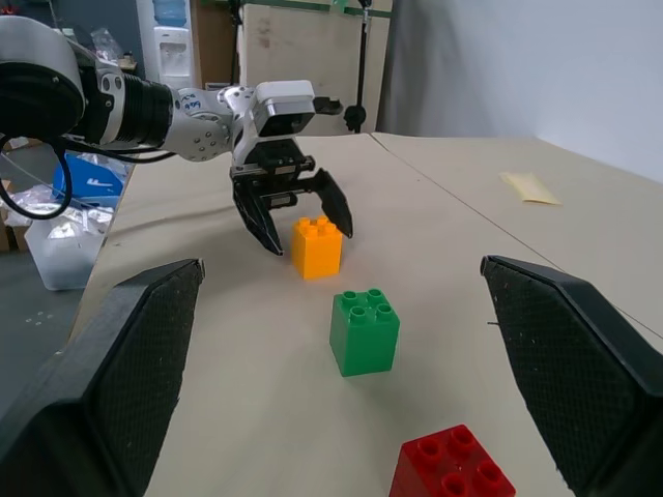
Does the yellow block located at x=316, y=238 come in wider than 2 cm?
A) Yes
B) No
A
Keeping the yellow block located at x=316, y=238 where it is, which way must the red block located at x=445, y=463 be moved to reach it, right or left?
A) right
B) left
B
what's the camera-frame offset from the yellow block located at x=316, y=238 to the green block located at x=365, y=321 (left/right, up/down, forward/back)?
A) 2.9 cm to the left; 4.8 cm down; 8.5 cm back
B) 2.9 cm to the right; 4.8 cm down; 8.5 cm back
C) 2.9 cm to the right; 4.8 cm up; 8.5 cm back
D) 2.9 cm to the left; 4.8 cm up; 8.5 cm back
B
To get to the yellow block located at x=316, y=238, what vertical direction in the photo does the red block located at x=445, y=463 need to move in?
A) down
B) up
B
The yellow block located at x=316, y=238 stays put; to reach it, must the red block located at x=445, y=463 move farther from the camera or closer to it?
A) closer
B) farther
B
